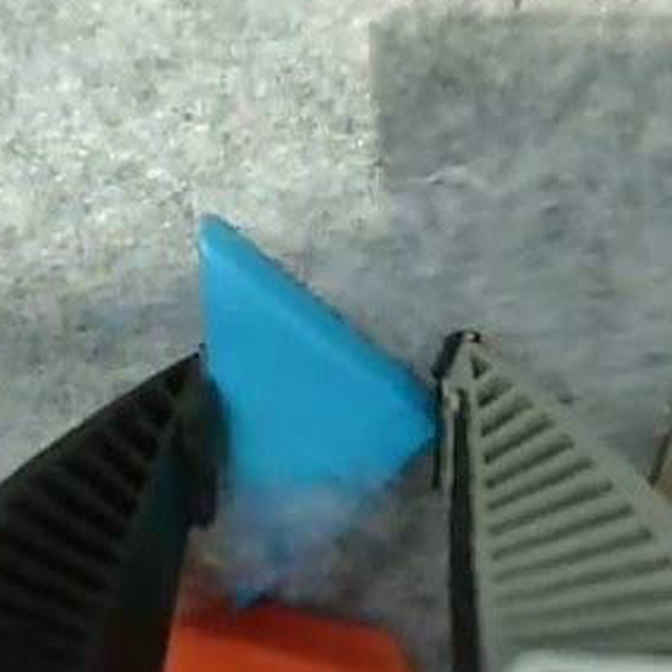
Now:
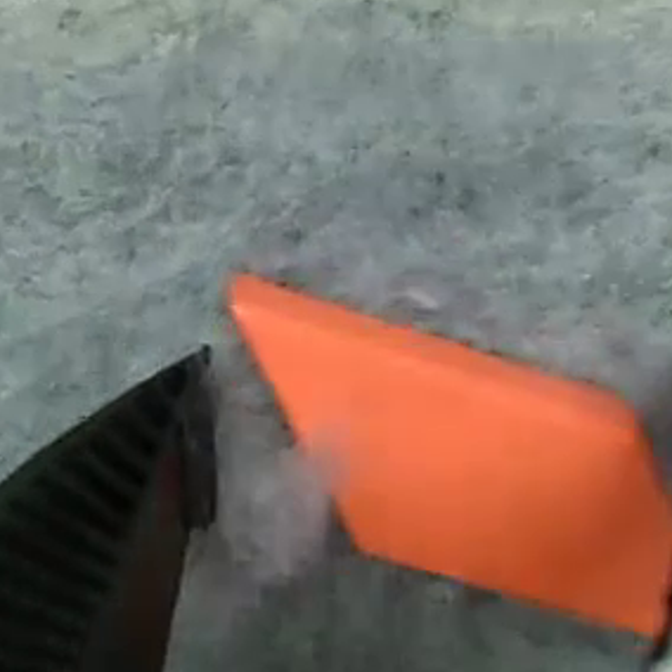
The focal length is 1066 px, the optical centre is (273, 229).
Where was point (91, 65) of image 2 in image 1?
out of view
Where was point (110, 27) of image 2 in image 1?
out of view
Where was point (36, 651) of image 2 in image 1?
on the gripper
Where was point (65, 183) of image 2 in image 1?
out of view
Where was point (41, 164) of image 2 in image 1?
out of view
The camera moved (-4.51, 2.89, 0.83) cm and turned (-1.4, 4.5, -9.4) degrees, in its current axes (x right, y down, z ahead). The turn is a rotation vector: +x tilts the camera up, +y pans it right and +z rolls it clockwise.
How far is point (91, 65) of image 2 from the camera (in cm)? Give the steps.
Same point in image 1: out of view, so can't triangulate
Depth by eye ≈ 11.0 cm
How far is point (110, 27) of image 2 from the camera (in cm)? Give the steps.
Same point in image 1: out of view, so can't triangulate
Depth by eye ≈ 10.9 cm
